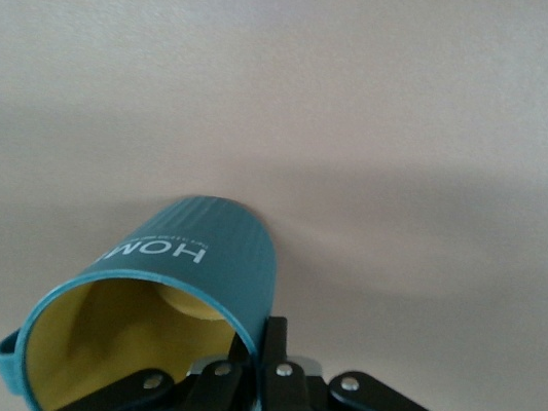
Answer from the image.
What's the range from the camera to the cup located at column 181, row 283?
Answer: 12.4 centimetres
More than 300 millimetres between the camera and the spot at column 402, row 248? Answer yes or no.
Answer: no
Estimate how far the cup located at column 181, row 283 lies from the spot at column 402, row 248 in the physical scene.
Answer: 13.7 centimetres
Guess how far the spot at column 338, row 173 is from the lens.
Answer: 20.9 centimetres
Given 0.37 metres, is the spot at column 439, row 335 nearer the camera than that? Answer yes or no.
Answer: yes
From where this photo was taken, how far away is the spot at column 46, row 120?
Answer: 20.9 centimetres
